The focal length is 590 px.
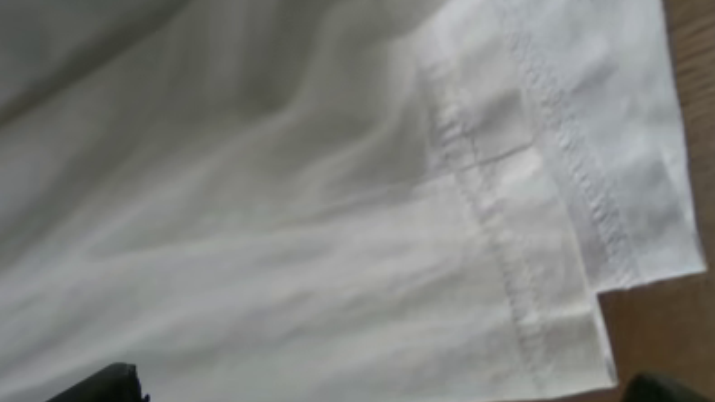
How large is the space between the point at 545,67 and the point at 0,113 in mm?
143

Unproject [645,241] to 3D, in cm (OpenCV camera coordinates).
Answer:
(7.3, 1.0, 14.5)

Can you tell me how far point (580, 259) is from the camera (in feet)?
0.50

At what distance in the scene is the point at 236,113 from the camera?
14.8cm

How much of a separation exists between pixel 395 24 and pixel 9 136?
113mm

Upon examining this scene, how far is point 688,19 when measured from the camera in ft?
0.38

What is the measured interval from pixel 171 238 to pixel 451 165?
85 mm

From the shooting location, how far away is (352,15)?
0.425ft

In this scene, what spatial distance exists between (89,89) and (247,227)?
54mm

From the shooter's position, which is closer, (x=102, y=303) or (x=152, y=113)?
(x=152, y=113)

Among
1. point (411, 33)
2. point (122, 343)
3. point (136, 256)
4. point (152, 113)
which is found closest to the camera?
point (411, 33)

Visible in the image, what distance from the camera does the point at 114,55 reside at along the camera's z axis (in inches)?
5.74

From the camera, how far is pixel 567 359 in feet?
0.56

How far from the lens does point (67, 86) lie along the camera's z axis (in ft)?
0.50

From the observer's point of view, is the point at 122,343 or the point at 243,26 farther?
the point at 122,343

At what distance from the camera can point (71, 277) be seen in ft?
0.62

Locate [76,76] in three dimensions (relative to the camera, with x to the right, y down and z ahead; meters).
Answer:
(-0.071, -0.032, 0.151)

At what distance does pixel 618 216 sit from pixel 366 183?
0.06m

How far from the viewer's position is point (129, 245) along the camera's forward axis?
0.18 metres

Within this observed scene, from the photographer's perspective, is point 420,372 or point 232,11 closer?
point 232,11

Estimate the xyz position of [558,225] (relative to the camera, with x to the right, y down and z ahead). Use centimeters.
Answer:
(5.1, 0.6, 14.8)

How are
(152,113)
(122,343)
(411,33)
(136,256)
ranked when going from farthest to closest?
(122,343), (136,256), (152,113), (411,33)
